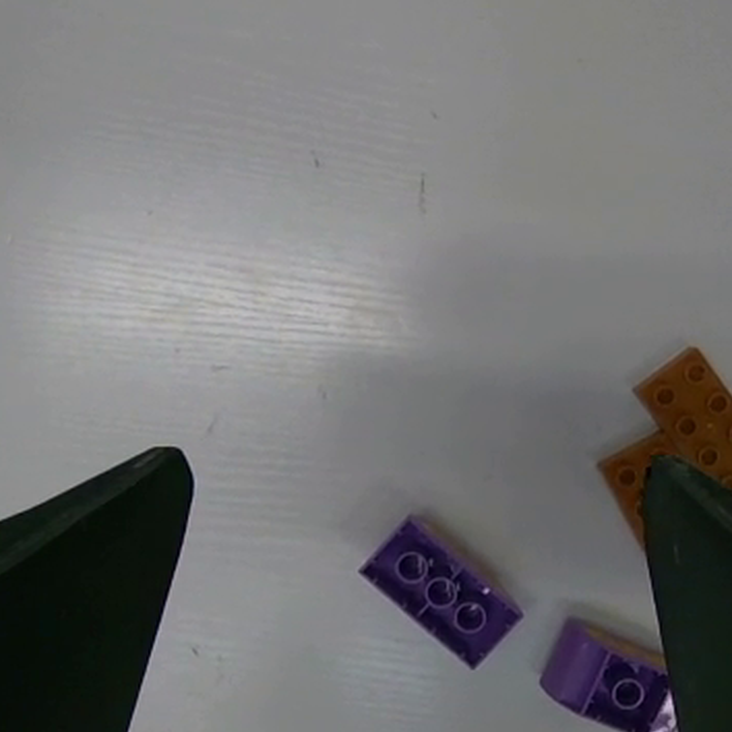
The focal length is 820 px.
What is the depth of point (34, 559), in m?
0.099
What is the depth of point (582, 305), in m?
0.345
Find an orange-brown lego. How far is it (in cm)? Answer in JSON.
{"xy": [695, 412], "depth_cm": 34.0}
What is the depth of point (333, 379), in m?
0.346
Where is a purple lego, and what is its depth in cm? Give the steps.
Location: (416, 567)
Opposite edges: (387, 542), (497, 643)
Apparent size = √((497 - 387)² + (643 - 542)²) = 149 px
Physical size ≈ 6.2 cm
Depth = focal length × physical size / apparent size = 820 × 6.2 / 149 = 34.1 cm
